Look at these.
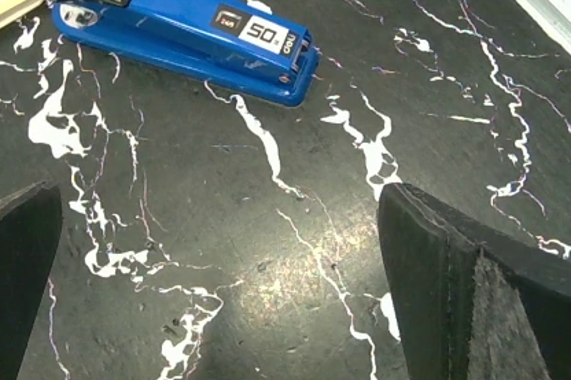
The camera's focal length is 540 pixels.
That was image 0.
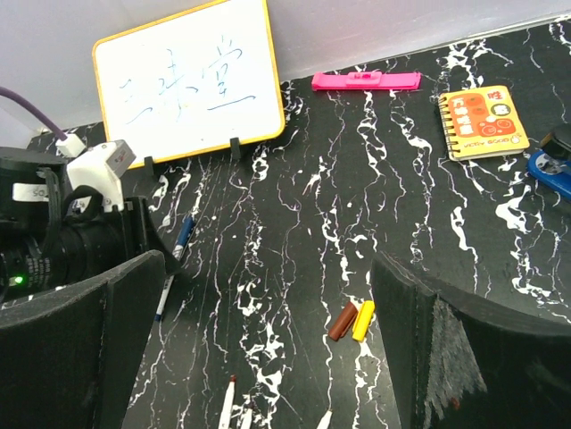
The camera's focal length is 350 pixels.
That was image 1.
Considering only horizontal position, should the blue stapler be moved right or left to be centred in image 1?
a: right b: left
b
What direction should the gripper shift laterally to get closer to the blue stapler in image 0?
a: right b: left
b
